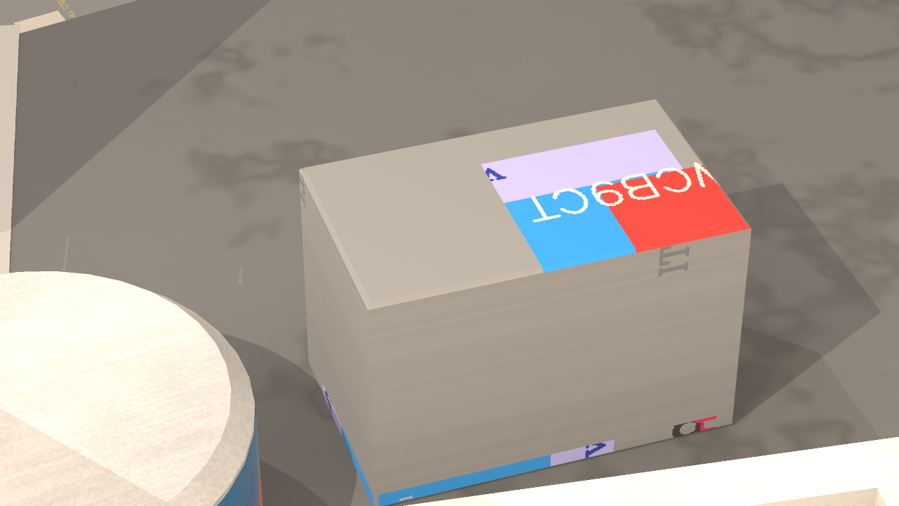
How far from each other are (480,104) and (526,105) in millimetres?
11

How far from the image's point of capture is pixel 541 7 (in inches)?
22.81

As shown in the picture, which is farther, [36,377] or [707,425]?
[707,425]

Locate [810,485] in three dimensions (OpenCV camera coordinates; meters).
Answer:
(0.052, 0.034, 0.333)

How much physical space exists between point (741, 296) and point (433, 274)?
0.062 meters

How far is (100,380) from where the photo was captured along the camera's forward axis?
1.354 ft

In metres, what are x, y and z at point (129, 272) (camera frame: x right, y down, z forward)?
(-0.069, 0.004, 0.495)

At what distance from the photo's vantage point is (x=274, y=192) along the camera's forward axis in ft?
1.698

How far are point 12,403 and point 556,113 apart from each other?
17.9 cm

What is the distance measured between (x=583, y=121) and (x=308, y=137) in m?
0.102

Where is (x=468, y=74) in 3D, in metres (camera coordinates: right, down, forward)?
(0.004, -0.043, 0.555)

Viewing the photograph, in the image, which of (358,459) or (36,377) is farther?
(358,459)

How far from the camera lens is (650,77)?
1.818ft

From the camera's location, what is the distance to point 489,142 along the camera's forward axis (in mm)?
446

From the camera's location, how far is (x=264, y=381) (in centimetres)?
46.6

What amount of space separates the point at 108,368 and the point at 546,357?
0.081 m

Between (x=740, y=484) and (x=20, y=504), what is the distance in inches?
5.00

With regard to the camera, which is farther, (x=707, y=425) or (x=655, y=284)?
(x=707, y=425)

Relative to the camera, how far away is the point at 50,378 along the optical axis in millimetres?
413

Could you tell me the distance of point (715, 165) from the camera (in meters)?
0.525

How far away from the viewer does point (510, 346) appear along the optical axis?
423 mm
